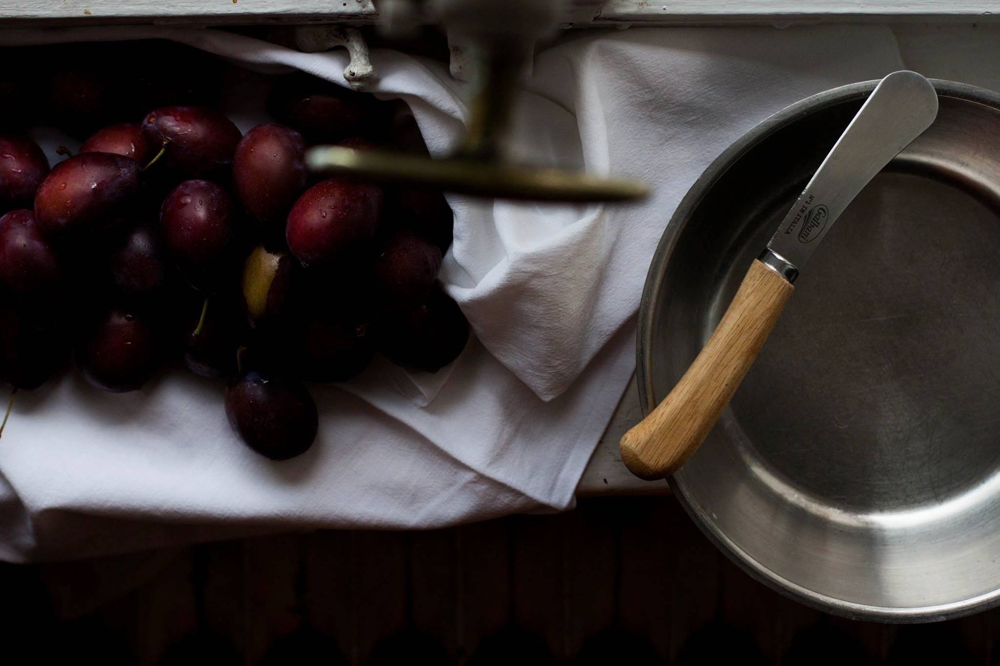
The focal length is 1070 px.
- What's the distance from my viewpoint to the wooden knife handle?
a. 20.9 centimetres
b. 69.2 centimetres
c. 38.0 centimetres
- c.
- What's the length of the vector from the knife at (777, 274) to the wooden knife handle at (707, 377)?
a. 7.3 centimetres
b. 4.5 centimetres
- b.
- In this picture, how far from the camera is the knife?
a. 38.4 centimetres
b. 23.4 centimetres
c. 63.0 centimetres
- a.
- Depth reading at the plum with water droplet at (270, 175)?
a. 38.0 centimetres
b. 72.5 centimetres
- a.
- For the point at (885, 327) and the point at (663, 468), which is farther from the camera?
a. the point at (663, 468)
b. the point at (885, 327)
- b.
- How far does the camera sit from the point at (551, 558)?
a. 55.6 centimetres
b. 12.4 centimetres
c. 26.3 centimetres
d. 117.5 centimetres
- a.
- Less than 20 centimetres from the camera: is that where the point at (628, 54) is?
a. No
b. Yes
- a.
